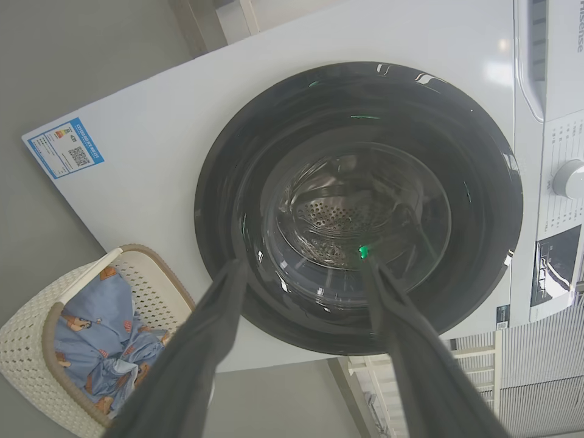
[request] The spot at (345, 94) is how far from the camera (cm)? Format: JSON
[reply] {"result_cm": 33.6}
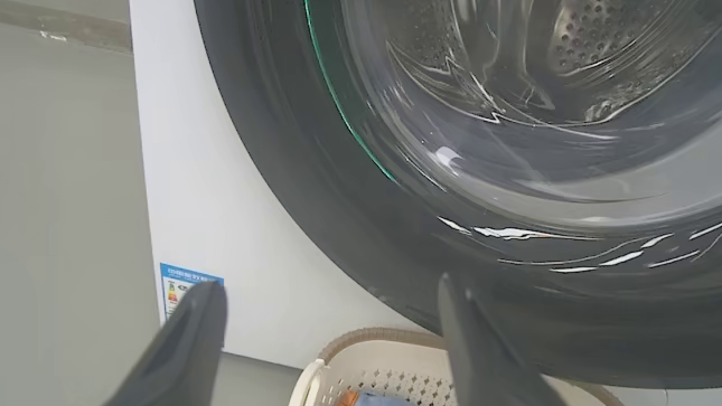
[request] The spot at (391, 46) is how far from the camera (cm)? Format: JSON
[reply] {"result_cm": 40.3}
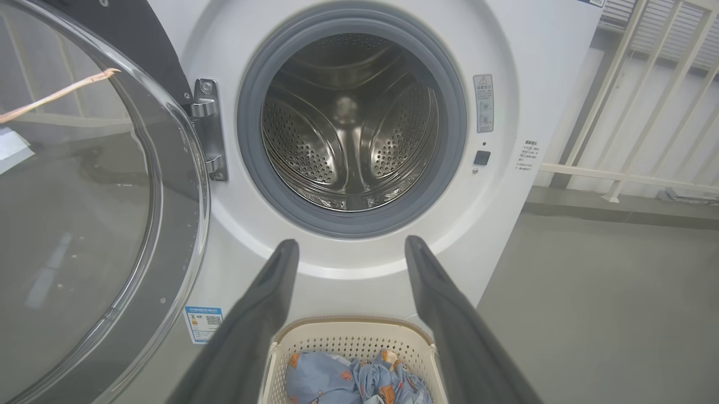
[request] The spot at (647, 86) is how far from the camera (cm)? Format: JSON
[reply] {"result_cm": 104.8}
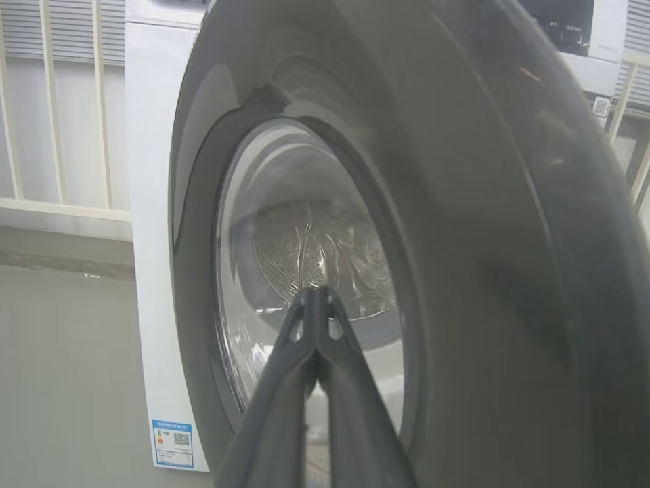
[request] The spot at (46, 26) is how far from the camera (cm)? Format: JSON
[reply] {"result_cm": 89.1}
